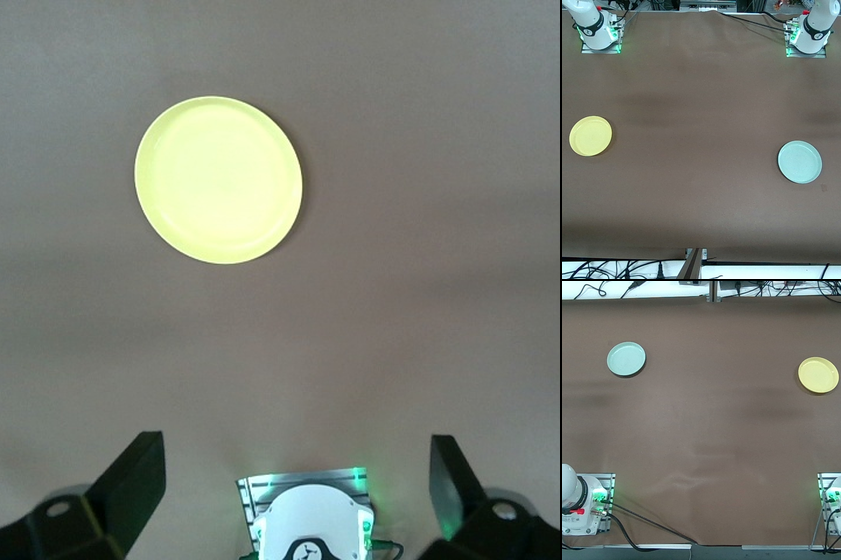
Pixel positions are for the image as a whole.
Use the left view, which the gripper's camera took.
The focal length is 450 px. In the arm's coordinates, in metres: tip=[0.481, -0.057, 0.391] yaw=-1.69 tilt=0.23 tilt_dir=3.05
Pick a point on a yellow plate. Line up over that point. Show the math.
Yellow plate: pixel (218, 180)
Going straight down, the gripper lands at: (316, 219)
Gap right in the image ≈ -0.109 m
Gap up in the image ≈ 0.047 m
Image right, in the arm's axes = (cos(yaw), sin(yaw)) = (cos(-1.69), sin(-1.69)) = (-0.119, -0.993)
Image up, in the arm's axes = (-sin(yaw), cos(yaw)) = (0.993, -0.119)
Move = gap right · image right + gap up · image up = -0.109 · (-0.119, -0.993) + 0.047 · (0.993, -0.119) = (0.060, 0.103) m
Goal = tip + move = (0.481, -0.057) + (0.060, 0.103) = (0.541, 0.046) m
Distance to move = √(0.060² + 0.103²) = 0.119 m
Lined up before moving (within 0.02 m)? 0.119 ≥ 0.02, so no
